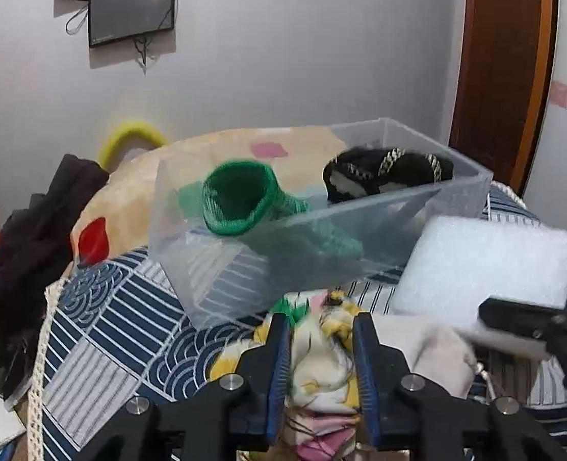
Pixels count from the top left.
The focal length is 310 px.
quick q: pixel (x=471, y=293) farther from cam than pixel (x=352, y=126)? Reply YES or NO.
NO.
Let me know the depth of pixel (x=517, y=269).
0.150 meters.
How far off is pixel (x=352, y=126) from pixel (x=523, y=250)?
0.227 meters.
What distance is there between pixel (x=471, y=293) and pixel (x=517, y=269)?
0.034 meters.
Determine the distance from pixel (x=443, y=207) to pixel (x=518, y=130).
1.934 meters.
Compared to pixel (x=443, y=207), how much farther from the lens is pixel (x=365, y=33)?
1.297 meters.
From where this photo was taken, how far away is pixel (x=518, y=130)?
1.480 meters.
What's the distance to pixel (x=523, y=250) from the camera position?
0.154 meters.
